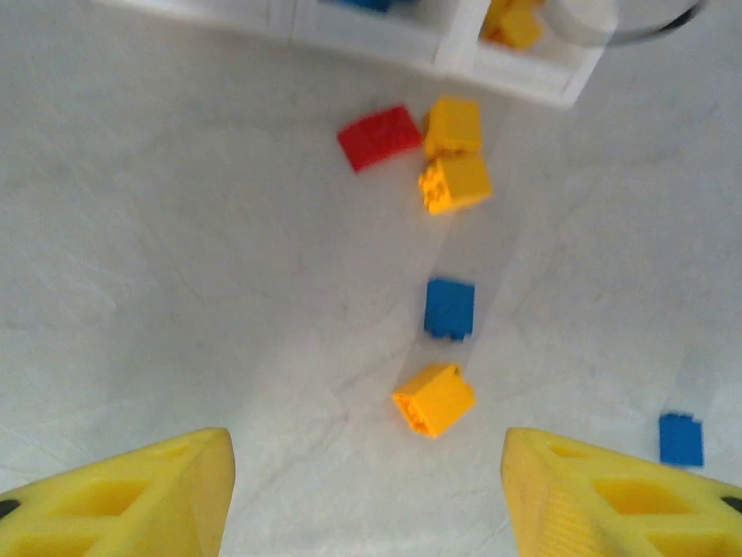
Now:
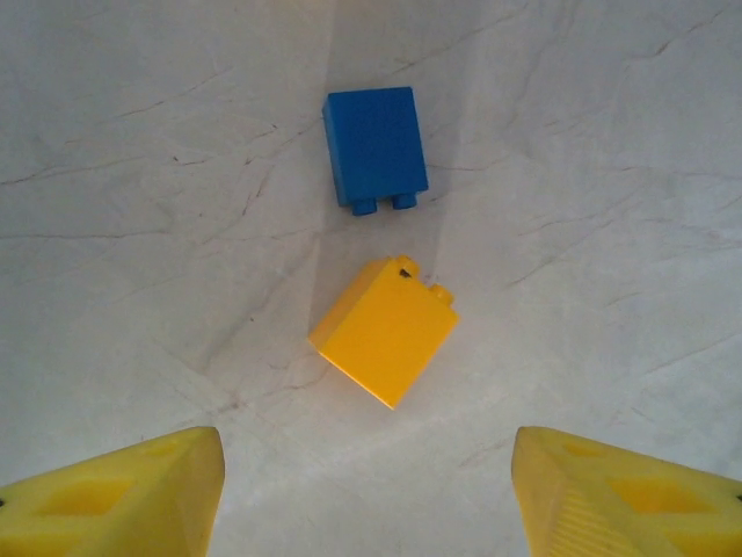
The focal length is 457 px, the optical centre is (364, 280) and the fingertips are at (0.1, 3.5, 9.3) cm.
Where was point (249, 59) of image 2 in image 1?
[401, 248]
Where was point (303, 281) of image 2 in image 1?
[397, 363]
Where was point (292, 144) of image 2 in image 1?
[410, 294]
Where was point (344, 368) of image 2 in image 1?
[408, 414]
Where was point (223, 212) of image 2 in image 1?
[369, 317]
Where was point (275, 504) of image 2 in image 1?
[350, 482]
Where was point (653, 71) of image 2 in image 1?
[592, 309]
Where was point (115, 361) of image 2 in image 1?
[298, 375]
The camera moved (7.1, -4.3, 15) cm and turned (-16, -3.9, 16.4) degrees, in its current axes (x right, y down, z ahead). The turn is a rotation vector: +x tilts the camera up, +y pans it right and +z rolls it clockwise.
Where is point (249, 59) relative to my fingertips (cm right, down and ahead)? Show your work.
Match in image 1: (401, 248)
Lens distortion: small
Corrected for the turn = (401, 248) rotated by (16, 3.9, -16.4) degrees = (405, 100)
Parallax in x = 405 − 249 = 156 px
Pixels from centre = 405 − 364 = 41 px
Depth = (focal length × move right − pixels from centre × move ahead) ÷ parallax = (457 × 7.1 − 41 × 15) ÷ 156 = (3244.7 − 615) ÷ 156 = 2629.7 ÷ 156 = 16.9 cm
Right of the camera = (x − centre x) × depth ÷ focal length = (249 − 364) × 16.9 ÷ 457 = -4.3 cm
Down from the camera = (y − centre y) × depth ÷ focal length = (59 − 280) × 16.9 ÷ 457 = -8.2 cm
Offset = (right, down, depth) − fingertips = (-4.3, -8.2, 16.9) − (0.1, 3.5, 9.3) = (-4.4, -11.7, 7.6) cm
If I closed now, would that point be between the fingertips? no
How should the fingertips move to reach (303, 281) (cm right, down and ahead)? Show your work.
Match in image 1: (397, 363)
Lens distortion: small
Corrected for the turn = (397, 363) rotated by (16, 3.9, -16.4) degrees = (432, 219)
Parallax in x = 432 − 303 = 129 px
Pixels from centre = 432 − 364 = 68 px
Depth = (focal length × move right − pixels from centre × move ahead) ÷ parallax = (457 × 7.1 − 68 × 15) ÷ 129 = (3244.7 − 1020) ÷ 129 = 2224.7 ÷ 129 = 17.2 cm
Right of the camera = (x − centre x) × depth ÷ focal length = (303 − 364) × 17.2 ÷ 457 = -2.3 cm
Down from the camera = (y − centre y) × depth ÷ focal length = (281 − 280) × 17.2 ÷ 457 = 0.0 cm
Offset = (right, down, depth) − fingertips = (-2.3, 0.0, 17.2) − (0.1, 3.5, 9.3) = (-2.4, -3.5, 7.9) cm
If I closed now, would that point be between the fingertips? no
